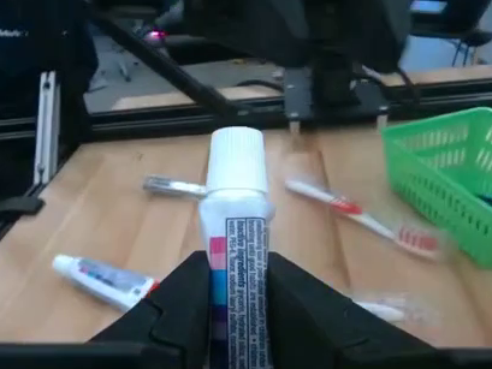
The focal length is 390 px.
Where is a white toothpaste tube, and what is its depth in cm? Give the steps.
Pixel: (118, 286)
Endpoints: (97, 298), (108, 265)
Span in the image = √((108 − 97)² + (298 − 265)²) = 35 px
Physical span ≈ 2.7 cm
Distance from the camera = focal length × physical span ÷ span in the image = 390 × 2.7 ÷ 35 = 30.1 cm
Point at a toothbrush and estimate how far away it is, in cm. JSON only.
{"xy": [413, 238], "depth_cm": 30.9}
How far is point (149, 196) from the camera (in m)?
0.427
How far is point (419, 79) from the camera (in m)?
0.592
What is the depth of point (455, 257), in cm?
29.4
